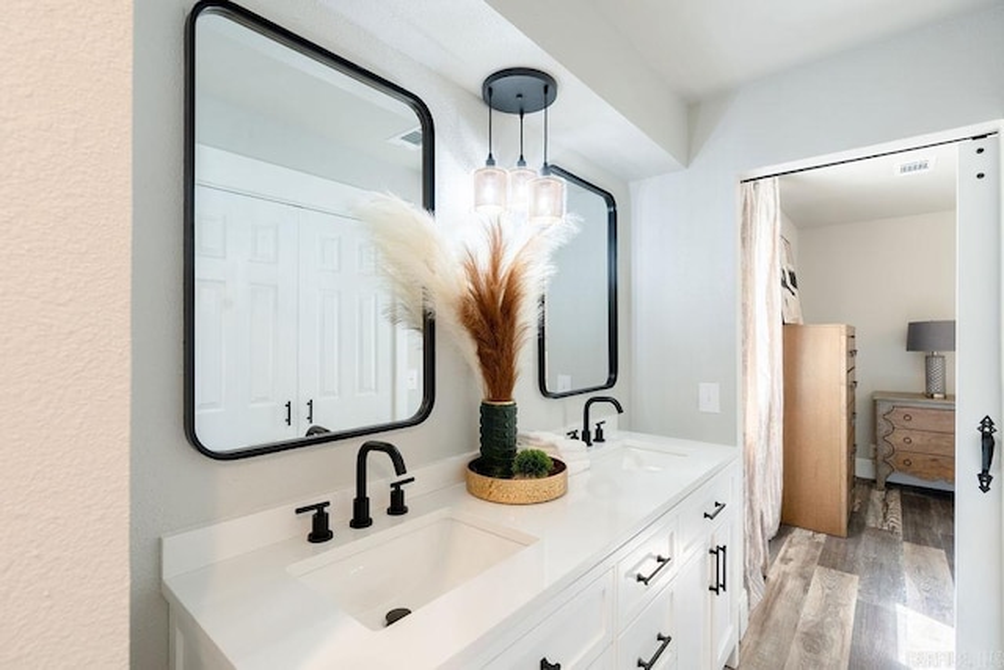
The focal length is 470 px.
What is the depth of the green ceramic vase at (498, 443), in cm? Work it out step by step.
Endpoints: (499, 402), (497, 477)
Real size: about 20.5 cm
Apparent size = sqrt((499 - 497)^2 + (477 - 402)^2) = 75 px
Distance from the camera = focal length * real size / apparent size = 470 * 20.5 / 75 = 128.5 cm
